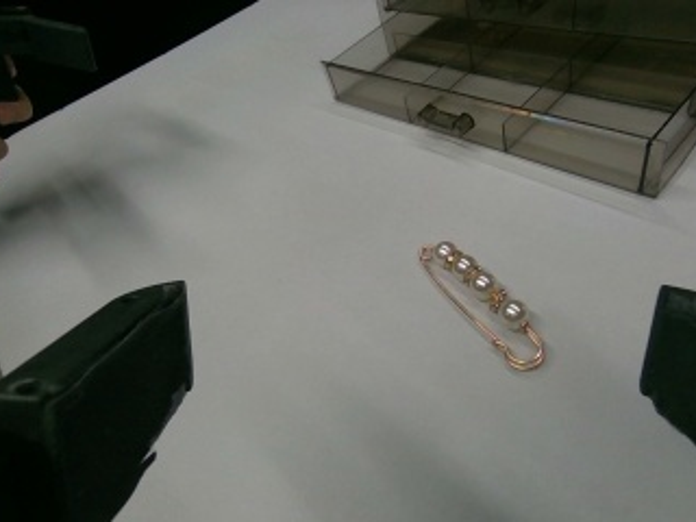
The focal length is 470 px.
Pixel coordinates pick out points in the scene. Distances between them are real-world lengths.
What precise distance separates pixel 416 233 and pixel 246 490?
0.135m

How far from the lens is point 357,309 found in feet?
0.696

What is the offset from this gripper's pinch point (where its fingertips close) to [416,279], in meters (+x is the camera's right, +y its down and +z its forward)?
(0.018, 0.002, 0.102)

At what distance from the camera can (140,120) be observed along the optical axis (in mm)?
440

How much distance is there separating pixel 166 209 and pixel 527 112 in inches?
9.05

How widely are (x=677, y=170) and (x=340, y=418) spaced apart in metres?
0.187

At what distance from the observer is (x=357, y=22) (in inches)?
17.70

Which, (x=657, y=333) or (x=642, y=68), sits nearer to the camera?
(x=657, y=333)

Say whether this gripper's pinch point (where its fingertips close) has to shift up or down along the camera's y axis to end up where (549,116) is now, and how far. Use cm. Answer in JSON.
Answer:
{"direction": "up", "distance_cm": 7.4}

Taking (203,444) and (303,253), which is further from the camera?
(303,253)

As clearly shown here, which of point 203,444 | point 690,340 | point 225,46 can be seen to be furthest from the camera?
point 225,46

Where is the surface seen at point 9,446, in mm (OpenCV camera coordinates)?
(-35, 19, 50)

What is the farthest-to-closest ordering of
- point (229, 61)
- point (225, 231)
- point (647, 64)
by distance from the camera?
1. point (229, 61)
2. point (225, 231)
3. point (647, 64)

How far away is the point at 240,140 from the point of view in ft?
1.161

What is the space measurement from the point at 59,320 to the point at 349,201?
0.577 ft

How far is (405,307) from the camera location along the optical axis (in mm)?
205

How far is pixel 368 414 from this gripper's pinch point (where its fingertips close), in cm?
8.3

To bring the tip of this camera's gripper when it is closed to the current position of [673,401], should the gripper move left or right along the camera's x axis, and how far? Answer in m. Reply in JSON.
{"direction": "right", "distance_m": 0.044}

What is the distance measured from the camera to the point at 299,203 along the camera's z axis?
0.279 metres

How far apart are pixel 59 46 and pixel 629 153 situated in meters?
0.332

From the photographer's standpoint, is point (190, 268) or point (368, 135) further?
point (368, 135)

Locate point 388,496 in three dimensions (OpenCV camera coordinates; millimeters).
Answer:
(13, 78, 155)

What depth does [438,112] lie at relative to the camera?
27.1 cm

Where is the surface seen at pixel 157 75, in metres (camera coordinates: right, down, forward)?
(-0.204, -0.200, 0.514)

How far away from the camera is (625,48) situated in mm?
235

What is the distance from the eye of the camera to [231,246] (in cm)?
27.0

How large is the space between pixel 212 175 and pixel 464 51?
0.191 m
